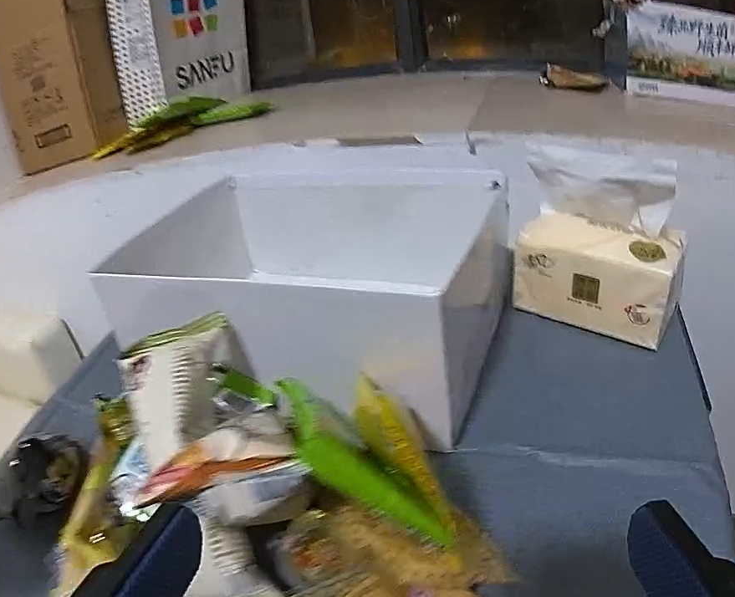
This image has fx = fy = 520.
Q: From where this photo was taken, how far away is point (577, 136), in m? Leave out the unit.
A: 0.467
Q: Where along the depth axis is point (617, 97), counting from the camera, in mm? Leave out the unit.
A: 640
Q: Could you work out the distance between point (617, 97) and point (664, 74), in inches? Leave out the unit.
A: 3.7
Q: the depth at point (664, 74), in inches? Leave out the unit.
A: 24.5
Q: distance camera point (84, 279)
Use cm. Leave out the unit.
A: 77.4
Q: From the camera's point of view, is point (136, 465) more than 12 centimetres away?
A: Yes.
